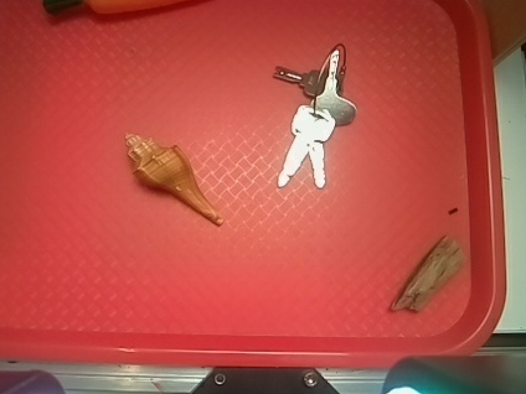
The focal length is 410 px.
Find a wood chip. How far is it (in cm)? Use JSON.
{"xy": [429, 275], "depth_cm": 28.5}
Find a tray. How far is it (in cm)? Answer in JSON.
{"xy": [210, 345], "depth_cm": 28.2}
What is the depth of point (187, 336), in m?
0.29
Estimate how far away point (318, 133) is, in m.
0.30
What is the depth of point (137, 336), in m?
0.29
